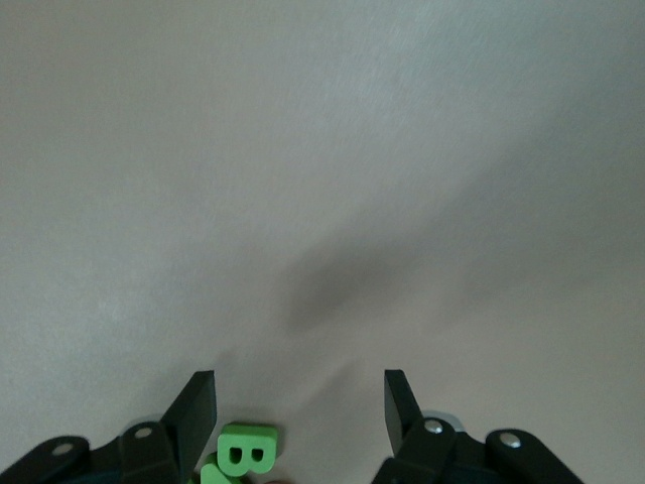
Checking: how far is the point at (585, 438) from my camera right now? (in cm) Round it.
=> 22 cm
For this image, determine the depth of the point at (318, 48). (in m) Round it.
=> 0.19 m
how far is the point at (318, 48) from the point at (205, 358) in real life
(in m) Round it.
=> 0.17 m
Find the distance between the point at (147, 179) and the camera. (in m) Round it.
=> 0.20 m
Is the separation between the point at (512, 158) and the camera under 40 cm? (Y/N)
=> Y
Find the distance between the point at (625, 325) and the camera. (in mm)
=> 208 mm
